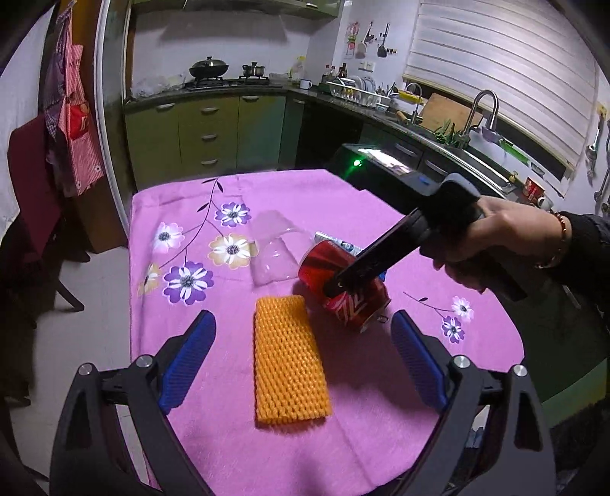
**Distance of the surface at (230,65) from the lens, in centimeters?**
About 159.7 centimeters

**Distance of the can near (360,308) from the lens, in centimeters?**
About 24.3 centimeters

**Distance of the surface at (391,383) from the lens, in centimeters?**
About 23.0 centimeters

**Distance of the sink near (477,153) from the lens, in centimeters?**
About 105.0 centimeters

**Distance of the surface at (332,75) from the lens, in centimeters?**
About 160.1 centimeters

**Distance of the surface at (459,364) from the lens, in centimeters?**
About 6.8 centimeters

